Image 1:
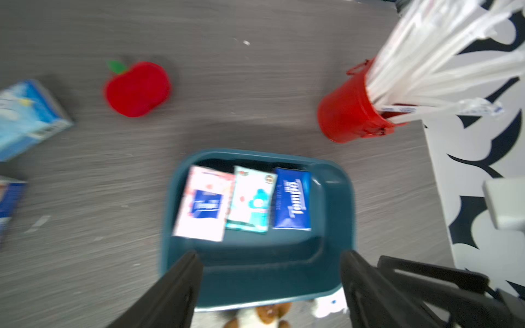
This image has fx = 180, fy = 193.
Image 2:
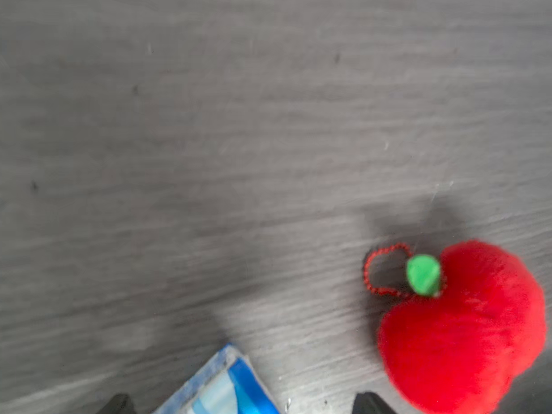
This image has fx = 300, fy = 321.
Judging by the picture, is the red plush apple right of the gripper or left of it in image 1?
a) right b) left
b) left

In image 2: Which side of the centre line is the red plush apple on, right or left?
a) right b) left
a) right

